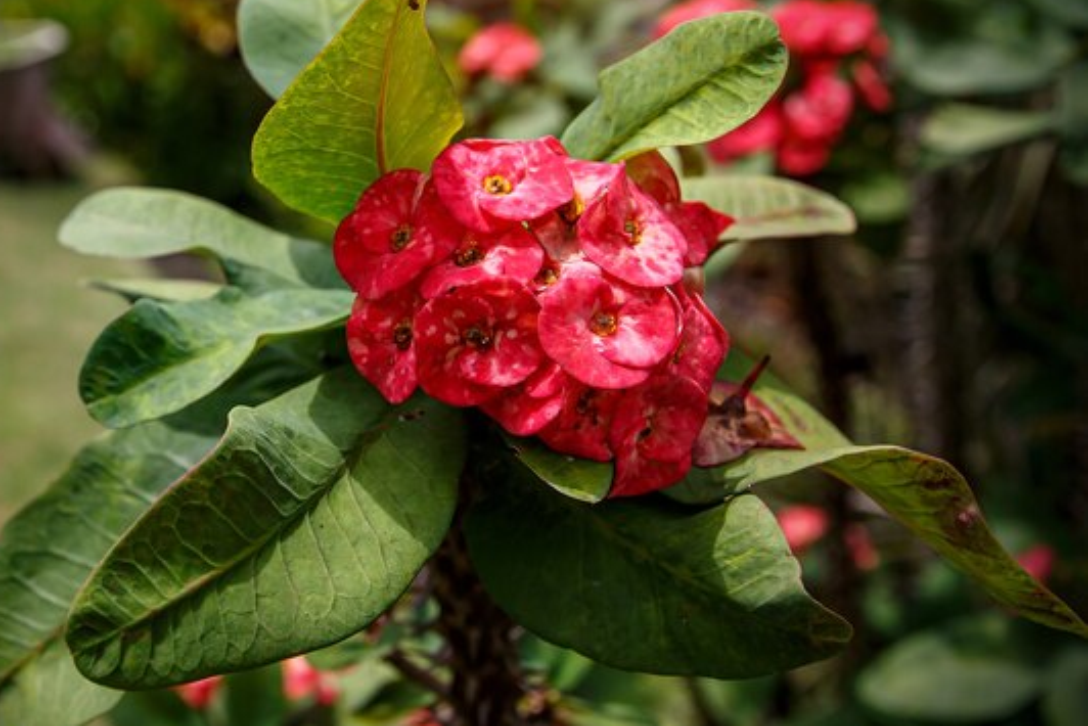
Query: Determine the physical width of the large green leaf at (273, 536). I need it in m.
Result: 0.067
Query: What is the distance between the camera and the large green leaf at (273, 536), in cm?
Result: 55.8
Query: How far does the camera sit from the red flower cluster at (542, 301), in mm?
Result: 571
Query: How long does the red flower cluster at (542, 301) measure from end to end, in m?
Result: 0.123
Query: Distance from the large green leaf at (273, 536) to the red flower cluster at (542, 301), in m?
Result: 0.109
